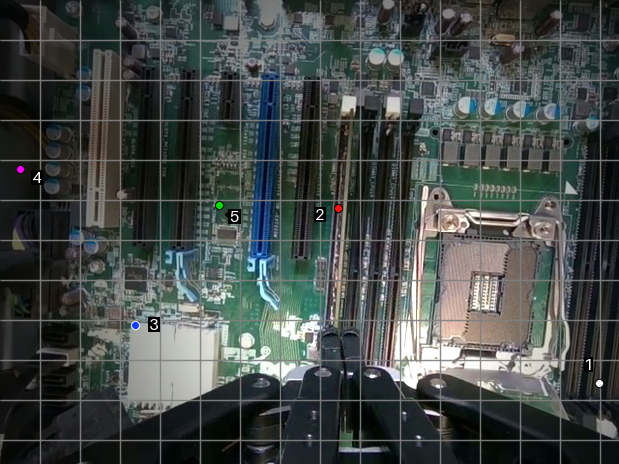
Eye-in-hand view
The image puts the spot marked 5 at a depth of 19.8 cm.
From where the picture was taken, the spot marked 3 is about 20.3 cm away.
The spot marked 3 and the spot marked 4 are 9.6 cm apart.
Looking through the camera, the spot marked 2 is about 19.4 cm away.
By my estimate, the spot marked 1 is 19.3 cm from the camera.
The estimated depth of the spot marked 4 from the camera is 18.6 cm.
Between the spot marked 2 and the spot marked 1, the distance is 16.1 cm.
